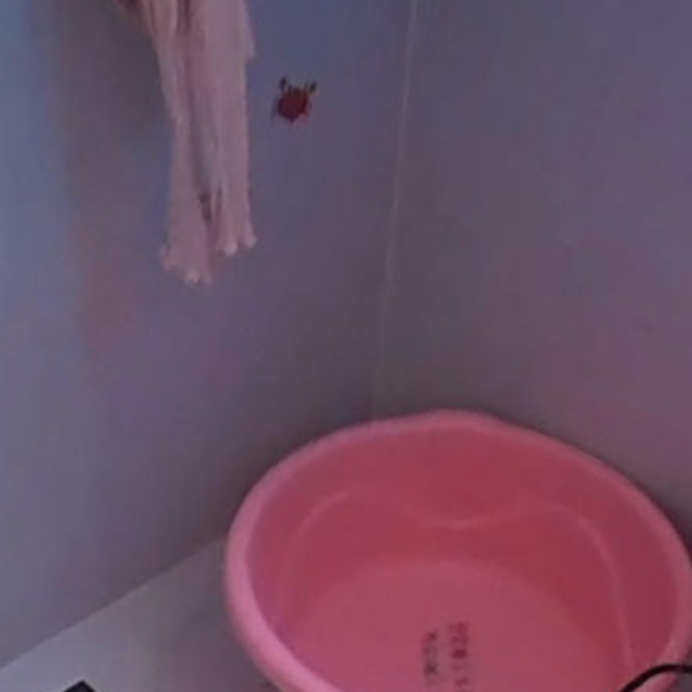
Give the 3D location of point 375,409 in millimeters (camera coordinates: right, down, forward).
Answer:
(43, 90, 1525)

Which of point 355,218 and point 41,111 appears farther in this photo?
point 355,218

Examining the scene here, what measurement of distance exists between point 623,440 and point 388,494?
356 millimetres

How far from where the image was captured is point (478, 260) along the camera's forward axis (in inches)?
49.26

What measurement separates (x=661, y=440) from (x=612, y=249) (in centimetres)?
35.3

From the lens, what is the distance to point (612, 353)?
1296 millimetres

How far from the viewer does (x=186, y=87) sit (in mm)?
887

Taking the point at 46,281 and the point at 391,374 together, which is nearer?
the point at 46,281

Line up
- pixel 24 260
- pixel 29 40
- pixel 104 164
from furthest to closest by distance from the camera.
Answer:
1. pixel 24 260
2. pixel 104 164
3. pixel 29 40

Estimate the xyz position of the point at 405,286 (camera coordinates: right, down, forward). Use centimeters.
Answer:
(7.6, -7.4, 134.4)

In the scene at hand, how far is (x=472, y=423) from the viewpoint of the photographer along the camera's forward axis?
4.042ft

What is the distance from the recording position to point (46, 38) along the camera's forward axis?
891mm

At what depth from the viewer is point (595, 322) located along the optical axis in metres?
1.26

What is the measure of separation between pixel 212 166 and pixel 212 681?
0.56m

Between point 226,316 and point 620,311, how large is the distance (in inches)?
19.83

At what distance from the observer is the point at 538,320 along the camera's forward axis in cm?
130.4

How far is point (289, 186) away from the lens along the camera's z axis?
4.038 ft

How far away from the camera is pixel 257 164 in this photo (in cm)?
119.6

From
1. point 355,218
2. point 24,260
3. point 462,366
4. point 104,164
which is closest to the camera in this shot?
point 104,164

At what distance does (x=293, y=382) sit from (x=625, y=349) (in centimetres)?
45.3

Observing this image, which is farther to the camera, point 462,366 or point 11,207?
point 462,366

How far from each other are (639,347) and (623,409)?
0.12 meters

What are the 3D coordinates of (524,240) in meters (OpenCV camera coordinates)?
(0.198, -0.117, 1.187)
